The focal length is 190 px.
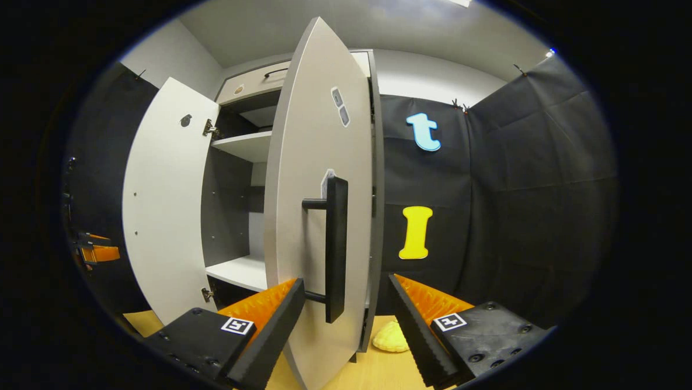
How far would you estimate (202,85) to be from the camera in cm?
107.9

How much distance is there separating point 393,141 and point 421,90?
562 mm

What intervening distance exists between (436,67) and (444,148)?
957 mm

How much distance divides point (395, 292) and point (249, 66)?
6.998ft

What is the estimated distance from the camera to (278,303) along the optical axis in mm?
99

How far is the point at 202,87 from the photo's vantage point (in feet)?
3.54

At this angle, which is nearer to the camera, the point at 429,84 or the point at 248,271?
the point at 248,271

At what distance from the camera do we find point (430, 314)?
2.97 inches

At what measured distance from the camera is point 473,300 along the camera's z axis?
70.6cm

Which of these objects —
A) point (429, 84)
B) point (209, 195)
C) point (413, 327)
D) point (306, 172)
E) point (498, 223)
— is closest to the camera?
point (413, 327)

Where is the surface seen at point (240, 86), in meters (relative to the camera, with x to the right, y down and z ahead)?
(-0.337, -0.401, 0.438)

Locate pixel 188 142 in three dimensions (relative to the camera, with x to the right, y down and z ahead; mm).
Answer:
(-430, -163, 357)

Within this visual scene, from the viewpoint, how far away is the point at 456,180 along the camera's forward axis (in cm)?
91.5

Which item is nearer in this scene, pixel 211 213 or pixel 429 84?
pixel 211 213

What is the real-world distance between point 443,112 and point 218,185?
1278mm

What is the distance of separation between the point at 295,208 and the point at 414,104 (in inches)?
46.14

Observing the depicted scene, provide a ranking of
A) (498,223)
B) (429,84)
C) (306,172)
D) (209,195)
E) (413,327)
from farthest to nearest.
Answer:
(429,84) > (498,223) > (209,195) > (306,172) > (413,327)

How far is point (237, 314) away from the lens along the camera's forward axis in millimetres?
72

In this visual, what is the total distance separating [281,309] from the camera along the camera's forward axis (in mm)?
90

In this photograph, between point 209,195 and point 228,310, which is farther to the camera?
point 209,195

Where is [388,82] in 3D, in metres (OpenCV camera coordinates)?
(0.300, -0.885, 1.063)

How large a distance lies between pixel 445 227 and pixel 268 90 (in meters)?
1.04

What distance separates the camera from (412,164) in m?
0.94
